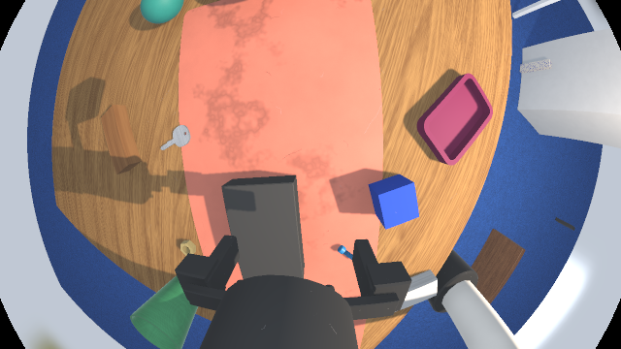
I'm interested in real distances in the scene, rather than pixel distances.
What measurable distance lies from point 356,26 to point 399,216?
0.655ft

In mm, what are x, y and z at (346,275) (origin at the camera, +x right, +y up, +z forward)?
(46, -129, 240)

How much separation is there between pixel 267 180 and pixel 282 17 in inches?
6.87

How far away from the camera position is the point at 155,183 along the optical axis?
22.0cm

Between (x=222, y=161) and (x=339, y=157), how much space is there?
0.407 feet

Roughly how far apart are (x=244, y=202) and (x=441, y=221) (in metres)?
0.23

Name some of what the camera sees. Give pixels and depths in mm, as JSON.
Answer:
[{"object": "box", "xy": [266, 225], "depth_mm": 192}, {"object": "nut", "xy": [185, 249], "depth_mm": 234}, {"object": "key", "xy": [179, 137], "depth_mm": 203}, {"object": "cup", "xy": [165, 316], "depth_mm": 167}, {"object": "bolt", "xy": [345, 251], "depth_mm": 225}, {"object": "block", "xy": [421, 289], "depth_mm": 218}]

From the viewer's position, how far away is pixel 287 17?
17.7 cm

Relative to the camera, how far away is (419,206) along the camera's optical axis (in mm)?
220

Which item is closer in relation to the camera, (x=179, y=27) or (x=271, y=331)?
(x=271, y=331)

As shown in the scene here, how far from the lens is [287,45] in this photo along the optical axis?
184 millimetres

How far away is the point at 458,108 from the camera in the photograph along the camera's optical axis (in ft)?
0.62

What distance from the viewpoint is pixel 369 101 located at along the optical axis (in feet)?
0.64

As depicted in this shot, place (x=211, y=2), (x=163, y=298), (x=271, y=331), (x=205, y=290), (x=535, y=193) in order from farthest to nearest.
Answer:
(x=535, y=193) → (x=163, y=298) → (x=211, y=2) → (x=205, y=290) → (x=271, y=331)

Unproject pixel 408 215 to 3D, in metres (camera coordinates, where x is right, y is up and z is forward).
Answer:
(0.094, -0.040, 0.182)

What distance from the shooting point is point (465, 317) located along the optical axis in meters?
0.17

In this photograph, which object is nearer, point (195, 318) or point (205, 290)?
point (205, 290)

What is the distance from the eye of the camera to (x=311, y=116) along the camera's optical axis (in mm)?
200
